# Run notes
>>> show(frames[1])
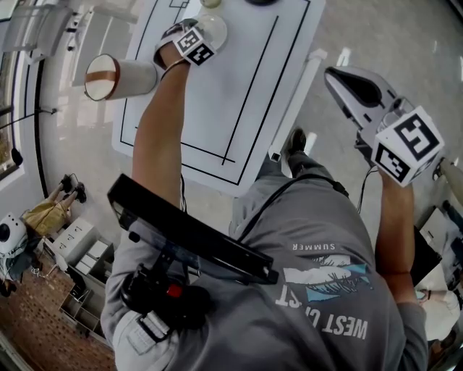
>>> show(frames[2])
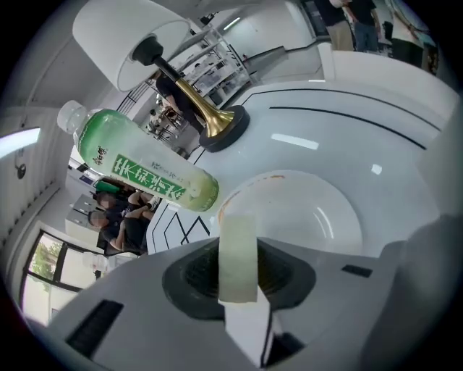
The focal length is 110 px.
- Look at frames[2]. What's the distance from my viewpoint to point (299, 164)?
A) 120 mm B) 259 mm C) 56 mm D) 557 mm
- A
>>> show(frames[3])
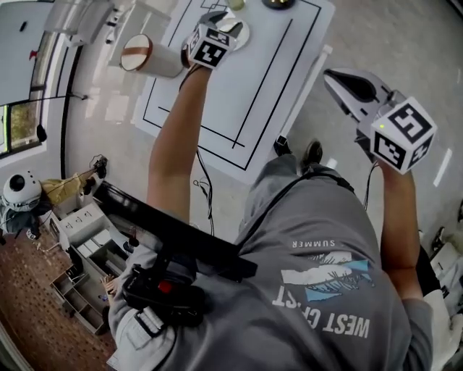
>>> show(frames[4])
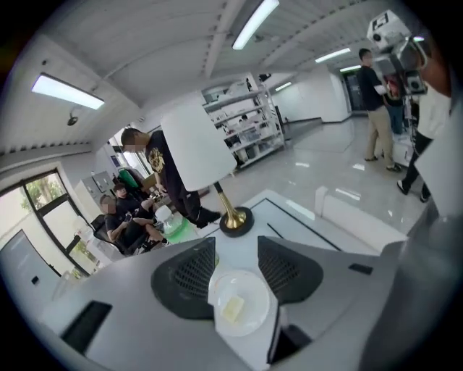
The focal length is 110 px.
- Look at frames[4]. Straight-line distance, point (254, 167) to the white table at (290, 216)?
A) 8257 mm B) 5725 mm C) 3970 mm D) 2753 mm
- D
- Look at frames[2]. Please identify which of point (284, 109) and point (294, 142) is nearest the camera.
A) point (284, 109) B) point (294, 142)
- B
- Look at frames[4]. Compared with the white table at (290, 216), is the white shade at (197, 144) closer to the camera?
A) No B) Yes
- B
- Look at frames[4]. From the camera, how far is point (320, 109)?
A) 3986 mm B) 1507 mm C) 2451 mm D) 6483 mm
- A
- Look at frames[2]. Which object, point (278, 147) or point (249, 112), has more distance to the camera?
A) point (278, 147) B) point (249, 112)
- B
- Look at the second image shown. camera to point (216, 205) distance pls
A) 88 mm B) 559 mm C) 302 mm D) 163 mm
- D
